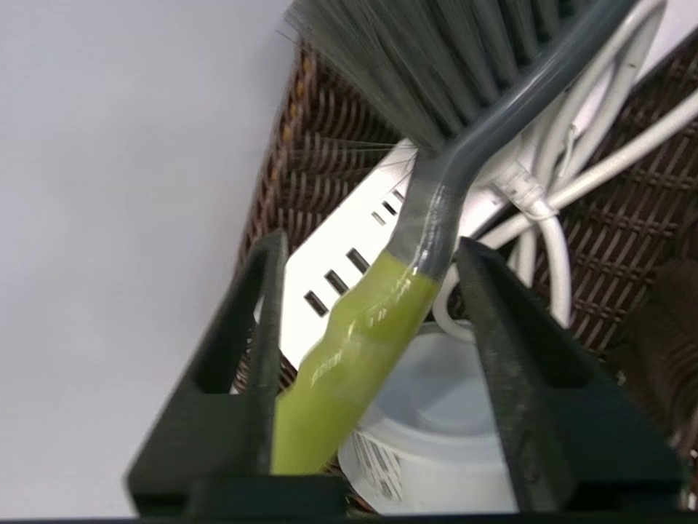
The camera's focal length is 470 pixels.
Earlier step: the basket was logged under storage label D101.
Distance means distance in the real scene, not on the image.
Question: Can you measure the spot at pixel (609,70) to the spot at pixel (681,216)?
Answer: 3.1 inches.

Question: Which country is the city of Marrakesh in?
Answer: Marrakesh is in Morocco.

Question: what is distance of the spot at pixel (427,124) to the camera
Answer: 5.7 inches.

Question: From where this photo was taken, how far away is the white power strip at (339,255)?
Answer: 8.0 inches.

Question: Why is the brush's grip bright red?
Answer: It's not red; it's yellowish green.

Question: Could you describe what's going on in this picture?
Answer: A brush with grey bristles and a green and grey handle is between two dark gripper fingers. Behind it, a brown woven basket holds a white slotted strip, white cables and a round white container. A plain pale surface fills the left side.

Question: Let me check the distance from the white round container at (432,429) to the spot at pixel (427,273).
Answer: 2.4 inches.

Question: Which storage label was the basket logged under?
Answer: D101

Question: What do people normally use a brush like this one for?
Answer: It is normally used for sweeping or scrubbing away dust and dirt.

